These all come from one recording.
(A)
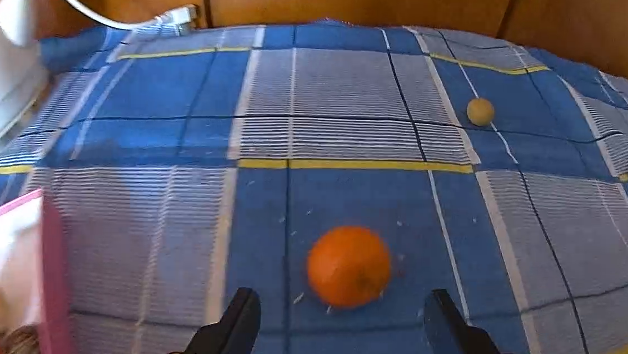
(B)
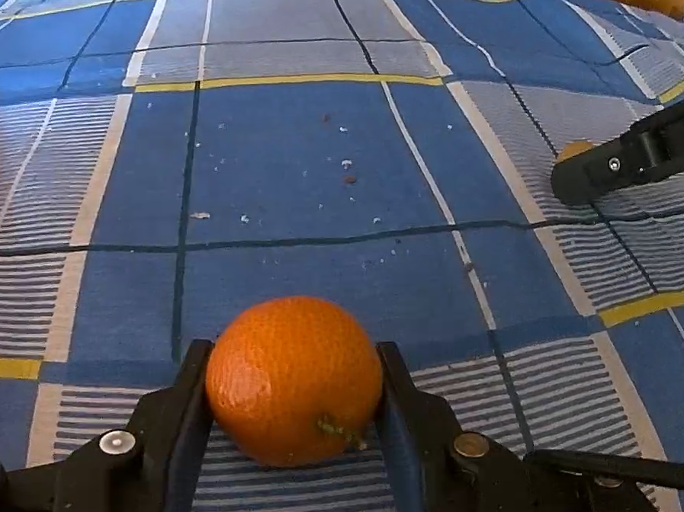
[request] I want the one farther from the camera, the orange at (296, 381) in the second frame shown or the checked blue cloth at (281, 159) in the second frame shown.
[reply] the checked blue cloth
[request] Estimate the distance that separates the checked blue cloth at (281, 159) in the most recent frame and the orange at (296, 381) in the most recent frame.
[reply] approximately 4.7 inches
